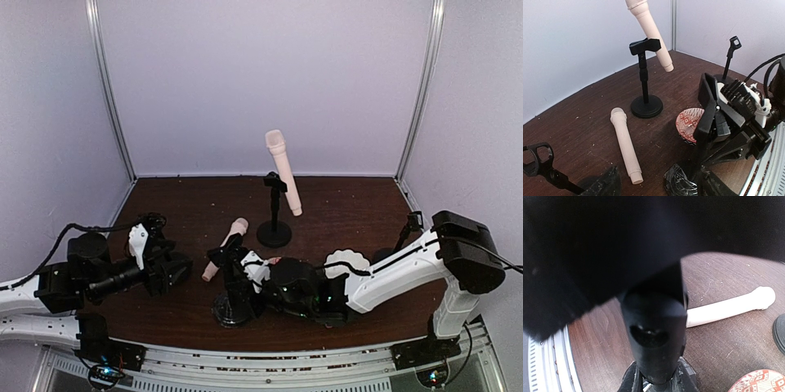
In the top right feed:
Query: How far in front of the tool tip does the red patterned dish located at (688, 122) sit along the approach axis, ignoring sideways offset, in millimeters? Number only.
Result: 266
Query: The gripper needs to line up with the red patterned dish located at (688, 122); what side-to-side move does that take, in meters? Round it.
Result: right by 0.09
